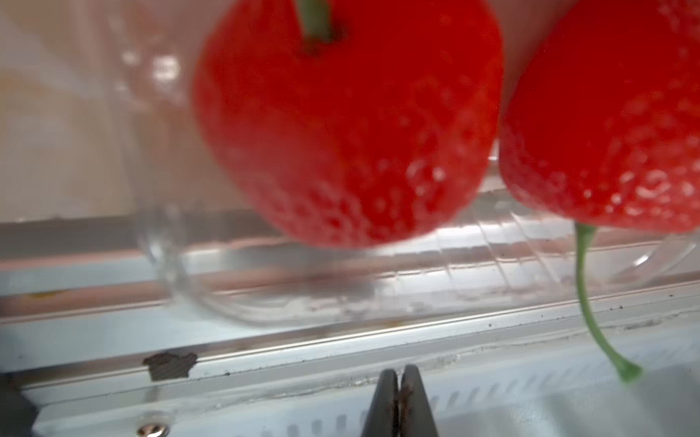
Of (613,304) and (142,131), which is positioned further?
(613,304)

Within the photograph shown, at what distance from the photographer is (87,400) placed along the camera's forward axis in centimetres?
12.7

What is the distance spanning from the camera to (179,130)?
0.231ft

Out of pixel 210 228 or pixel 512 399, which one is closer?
pixel 210 228

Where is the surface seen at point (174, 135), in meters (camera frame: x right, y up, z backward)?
(-0.034, 0.016, -0.071)

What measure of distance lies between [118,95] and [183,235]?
3.3 centimetres

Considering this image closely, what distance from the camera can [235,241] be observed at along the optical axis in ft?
0.30

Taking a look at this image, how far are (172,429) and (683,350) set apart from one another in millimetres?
274

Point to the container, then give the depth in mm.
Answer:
(438, 269), 110 mm

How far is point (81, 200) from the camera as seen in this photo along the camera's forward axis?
3.08 inches

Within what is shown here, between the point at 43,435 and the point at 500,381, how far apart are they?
0.18m

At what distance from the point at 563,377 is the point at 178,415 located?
0.19m

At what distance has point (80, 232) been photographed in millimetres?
83

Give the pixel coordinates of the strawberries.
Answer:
(347, 98)

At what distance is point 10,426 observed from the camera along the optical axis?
0.12 metres

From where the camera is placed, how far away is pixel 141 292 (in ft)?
0.33

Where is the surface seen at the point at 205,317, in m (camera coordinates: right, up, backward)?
(-0.041, -0.026, -0.109)

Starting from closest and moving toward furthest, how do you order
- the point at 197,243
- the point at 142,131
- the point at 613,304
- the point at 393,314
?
the point at 142,131 < the point at 197,243 < the point at 393,314 < the point at 613,304

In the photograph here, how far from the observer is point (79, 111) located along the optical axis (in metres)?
0.07
